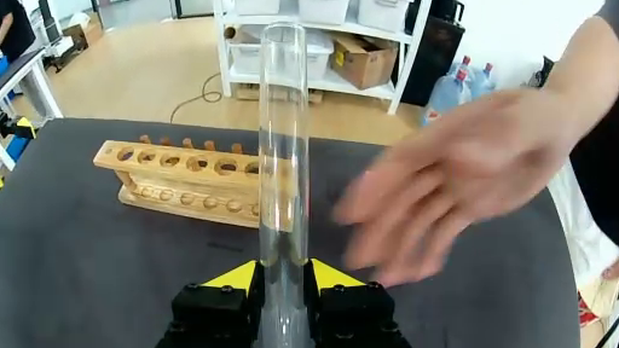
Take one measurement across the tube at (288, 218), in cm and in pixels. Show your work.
Actual span ≈ 2.0 cm
Edge pixels: (260, 218), (307, 218)
Span in pixels = 307 - 260 = 47 px
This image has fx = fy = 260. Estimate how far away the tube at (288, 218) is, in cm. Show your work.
Distance from the camera = focal length × actual span / span in pixels = 260 × 2.0 / 47 = 11.1 cm
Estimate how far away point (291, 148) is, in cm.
10.9
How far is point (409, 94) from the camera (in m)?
1.663
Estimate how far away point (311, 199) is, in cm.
31.7
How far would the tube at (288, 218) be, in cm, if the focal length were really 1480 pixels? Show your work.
Distance from the camera = focal length × actual span / span in pixels = 1480 × 2.0 / 47 = 63.0 cm
